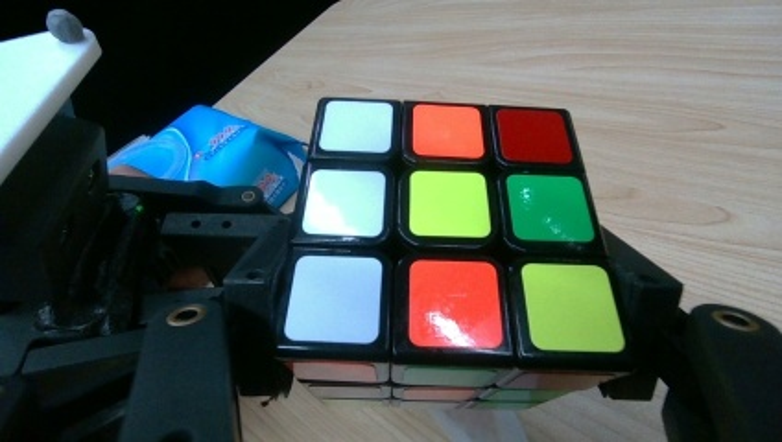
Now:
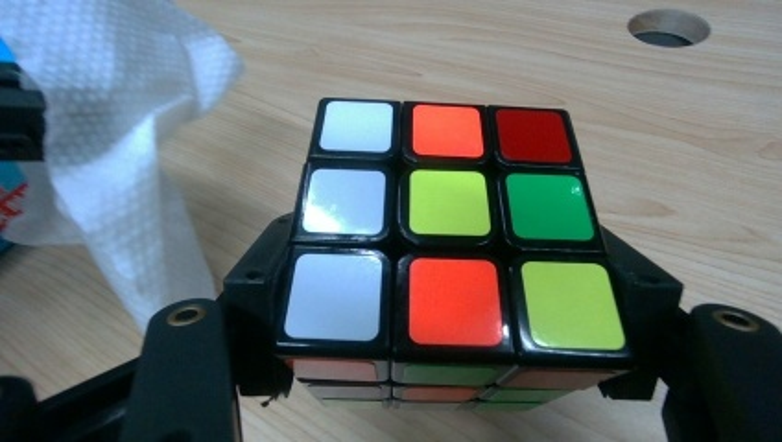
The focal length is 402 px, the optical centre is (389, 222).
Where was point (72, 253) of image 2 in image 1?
hidden
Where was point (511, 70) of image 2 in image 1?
[651, 96]
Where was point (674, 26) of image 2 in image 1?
out of view
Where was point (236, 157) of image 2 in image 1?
hidden
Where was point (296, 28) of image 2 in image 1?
[420, 73]
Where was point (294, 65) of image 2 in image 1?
hidden
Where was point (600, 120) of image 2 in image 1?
[771, 143]
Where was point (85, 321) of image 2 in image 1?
hidden
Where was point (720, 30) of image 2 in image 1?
out of view
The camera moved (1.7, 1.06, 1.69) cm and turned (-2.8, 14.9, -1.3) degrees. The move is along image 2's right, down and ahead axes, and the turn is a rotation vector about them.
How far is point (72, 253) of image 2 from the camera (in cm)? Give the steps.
In image 1: hidden, so can't triangulate
Depth by eye: about 22.8 cm
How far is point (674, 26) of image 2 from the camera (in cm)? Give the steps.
In image 1: out of view, so can't triangulate
Depth by eye: about 28.6 cm
